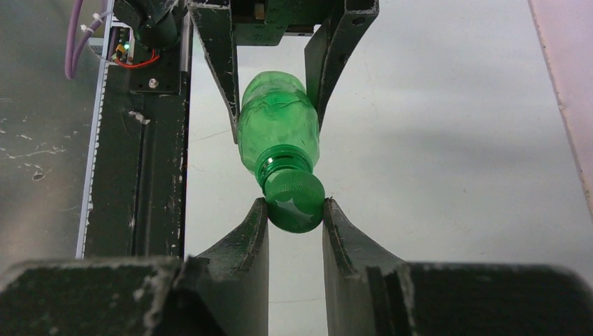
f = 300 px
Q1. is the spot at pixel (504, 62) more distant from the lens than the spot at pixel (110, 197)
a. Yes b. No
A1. a. Yes

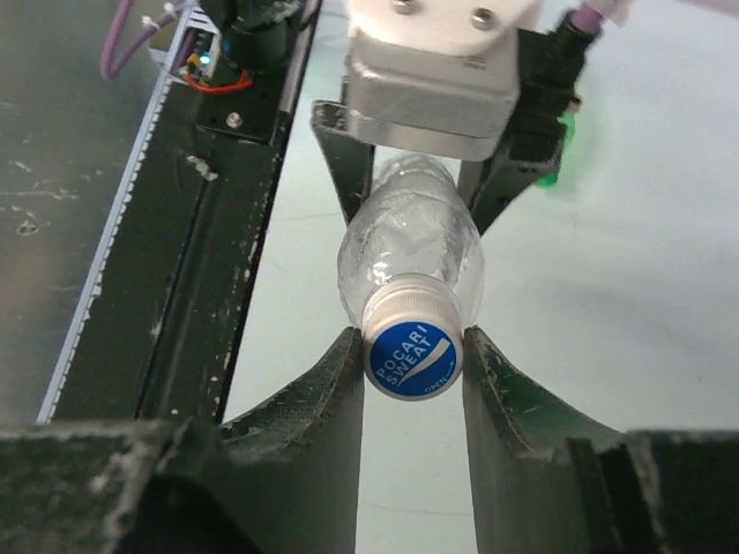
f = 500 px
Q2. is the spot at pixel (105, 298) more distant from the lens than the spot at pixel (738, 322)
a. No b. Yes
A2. a. No

